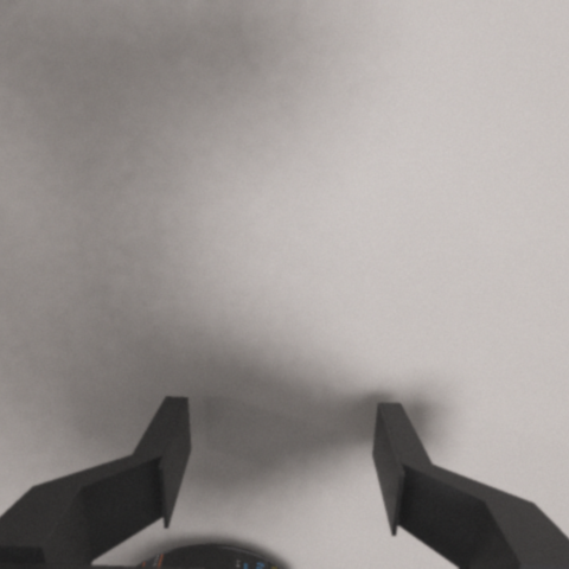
If the jaws kept going straight ahead, would they pass within 0.05 metres of the point at column 525, row 65? no
What tool-frame translation puts the tip on the point at column 304, row 210? In metres, please. Count left and up and forward as positive. [-0.005, 0.062, 0.007]
Along the gripper's forward direction, how far do the fingertips have left to the point at column 525, row 65? In metres, please. 0.007
